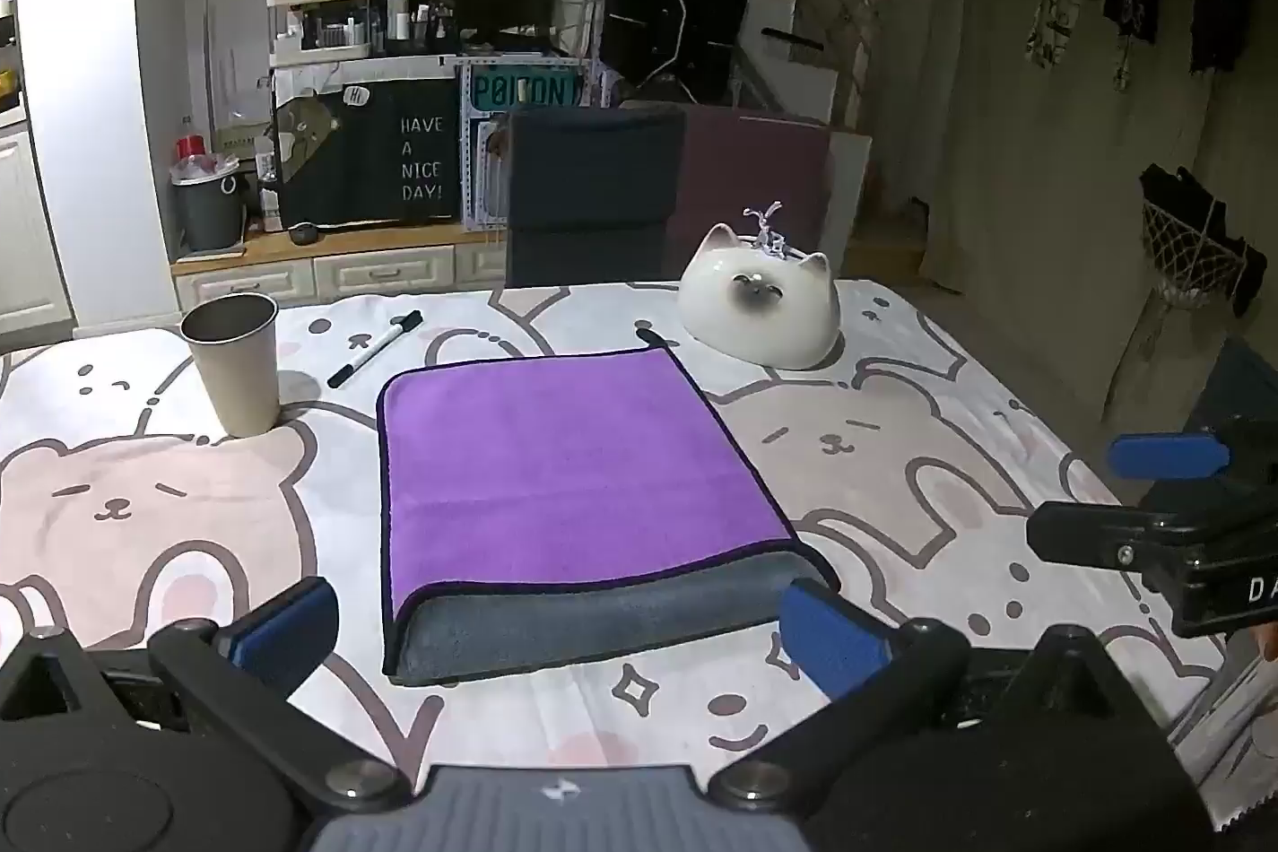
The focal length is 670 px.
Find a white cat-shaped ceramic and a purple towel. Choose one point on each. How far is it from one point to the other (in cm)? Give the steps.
White cat-shaped ceramic: at (760, 310), depth ≈ 63.5 cm
Purple towel: at (570, 473), depth ≈ 51.7 cm
Offset in the image plane ≈ 24.3 cm
Depth offset = 63.5 - 51.7 = 11.8 cm
Straight-line distance = sqrt(offset in the image plane^2 + depth offset^2) = sqrt(24.3^2 + 11.8^2) = 27.0 cm
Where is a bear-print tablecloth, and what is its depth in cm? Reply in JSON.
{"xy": [140, 491], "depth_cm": 46.5}
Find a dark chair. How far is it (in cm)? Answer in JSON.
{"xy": [593, 204], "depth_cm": 133.9}
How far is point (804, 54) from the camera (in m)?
2.01
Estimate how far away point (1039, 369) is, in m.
2.25
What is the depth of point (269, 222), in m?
2.13
